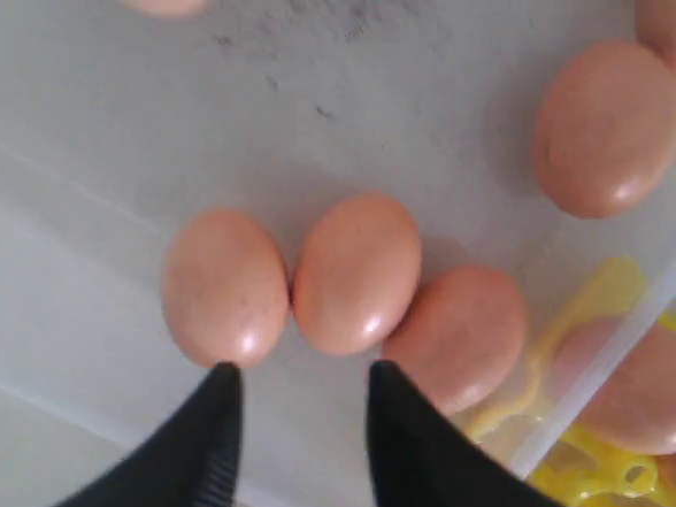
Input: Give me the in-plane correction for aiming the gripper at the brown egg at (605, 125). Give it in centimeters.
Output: right 9.1 cm, up 4.7 cm
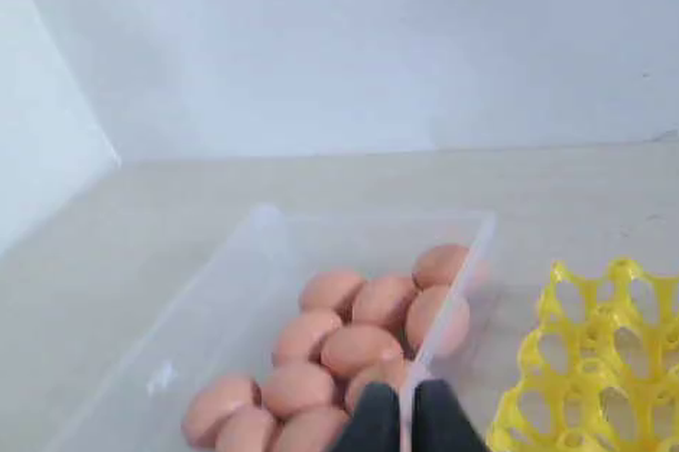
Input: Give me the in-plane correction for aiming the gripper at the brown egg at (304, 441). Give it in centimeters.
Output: left 6.0 cm, down 19.1 cm
